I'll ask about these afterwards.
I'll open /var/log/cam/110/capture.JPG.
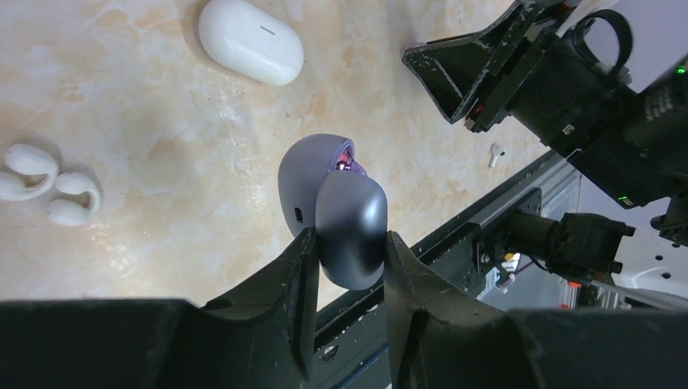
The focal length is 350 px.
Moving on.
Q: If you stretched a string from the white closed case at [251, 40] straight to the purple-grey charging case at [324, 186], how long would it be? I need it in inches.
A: About 4.9 inches, straight-line.
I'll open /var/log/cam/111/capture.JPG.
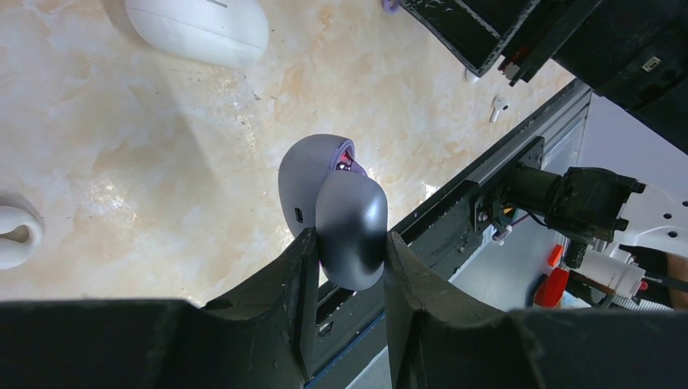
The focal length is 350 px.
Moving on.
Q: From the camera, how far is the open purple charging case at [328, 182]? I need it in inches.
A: I'd estimate 5.0 inches.
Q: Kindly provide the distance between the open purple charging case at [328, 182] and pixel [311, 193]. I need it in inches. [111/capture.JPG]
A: Around 0.5 inches, point to point.
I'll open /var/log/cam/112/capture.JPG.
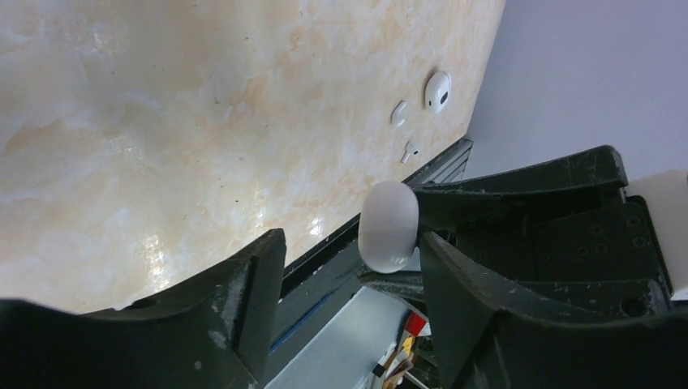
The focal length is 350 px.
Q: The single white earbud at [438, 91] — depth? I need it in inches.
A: Close to 17.5 inches.
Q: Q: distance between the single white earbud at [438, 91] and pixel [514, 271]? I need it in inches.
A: About 12.1 inches apart.
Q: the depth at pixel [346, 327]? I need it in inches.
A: Its depth is about 21.9 inches.
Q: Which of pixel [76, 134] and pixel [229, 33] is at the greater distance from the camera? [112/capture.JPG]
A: Probably pixel [229, 33].
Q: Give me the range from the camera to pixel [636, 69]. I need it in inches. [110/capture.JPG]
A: 23.0 inches or so.
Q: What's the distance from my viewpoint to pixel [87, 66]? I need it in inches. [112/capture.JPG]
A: Estimated at 5.8 inches.
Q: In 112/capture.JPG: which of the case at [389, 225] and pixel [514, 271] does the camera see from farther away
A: Pixel [514, 271] lies farther out.
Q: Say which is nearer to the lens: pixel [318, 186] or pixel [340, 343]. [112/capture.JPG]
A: Pixel [318, 186] is closer to the camera.
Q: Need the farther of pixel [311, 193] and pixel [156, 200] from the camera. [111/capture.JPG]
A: My answer is pixel [156, 200].
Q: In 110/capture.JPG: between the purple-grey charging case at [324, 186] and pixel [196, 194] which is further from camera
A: Pixel [196, 194] lies farther out.
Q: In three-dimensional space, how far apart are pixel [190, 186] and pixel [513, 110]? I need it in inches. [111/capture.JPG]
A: About 16.6 inches, straight-line.
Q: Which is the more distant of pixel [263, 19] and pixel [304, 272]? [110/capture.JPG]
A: The more distant is pixel [263, 19].
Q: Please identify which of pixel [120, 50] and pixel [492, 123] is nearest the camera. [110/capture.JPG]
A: Pixel [120, 50] is closest.
